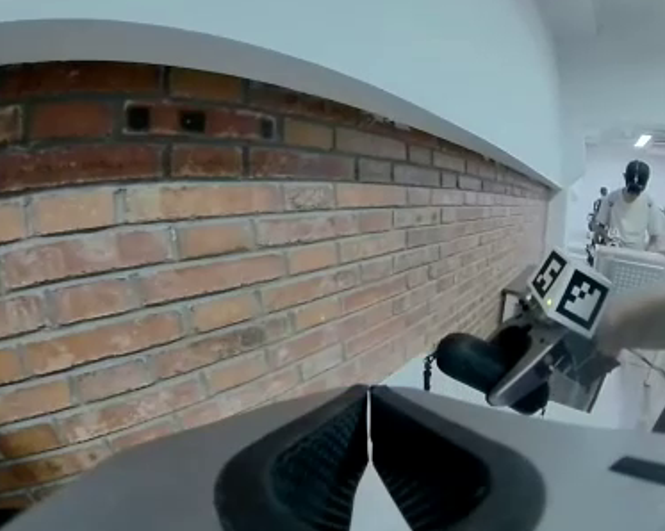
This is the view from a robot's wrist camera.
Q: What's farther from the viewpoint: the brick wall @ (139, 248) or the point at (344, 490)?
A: The brick wall @ (139, 248)
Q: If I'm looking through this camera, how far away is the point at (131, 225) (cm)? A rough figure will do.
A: 32 cm
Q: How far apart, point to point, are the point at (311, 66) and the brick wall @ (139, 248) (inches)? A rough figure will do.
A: 13 in
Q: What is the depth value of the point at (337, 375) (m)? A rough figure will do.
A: 0.62 m
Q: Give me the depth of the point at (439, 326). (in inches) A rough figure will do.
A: 36 in
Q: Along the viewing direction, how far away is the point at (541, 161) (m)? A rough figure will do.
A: 1.21 m
